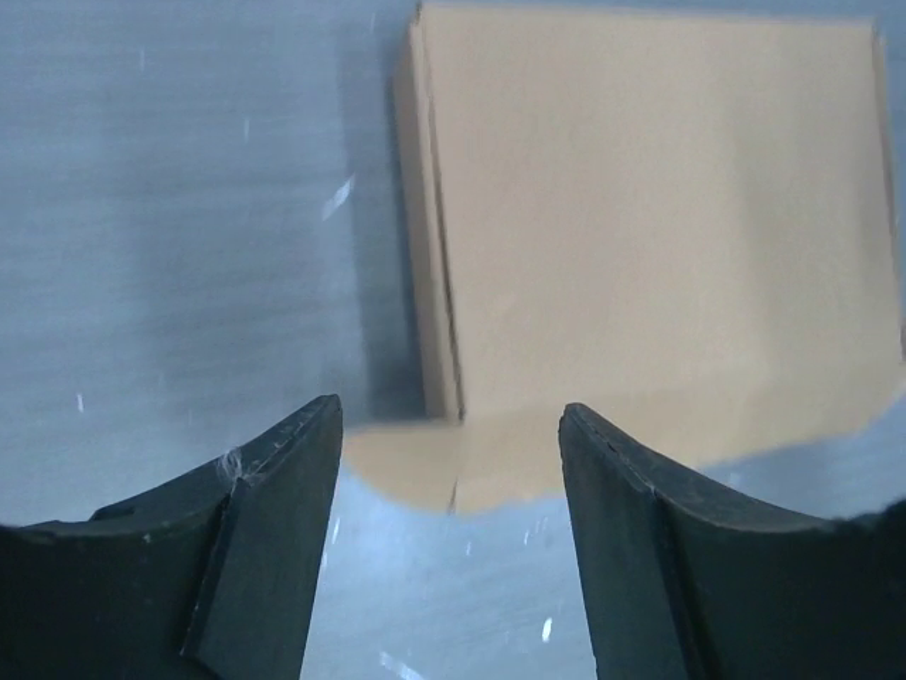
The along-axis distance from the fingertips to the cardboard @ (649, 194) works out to 14 cm.
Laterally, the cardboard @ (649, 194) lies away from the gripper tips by 9 cm to the right.
